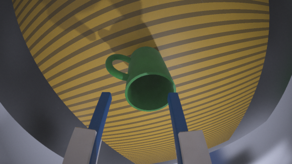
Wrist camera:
Q1. How far ahead, along the approach direction, is the mug from the gripper fingers (metres)?
A1. About 0.063 m.

Q2. What lateral offset do the fingertips have to make up to be aligned with the mug (metres)?
A2. Right: 0.007 m.

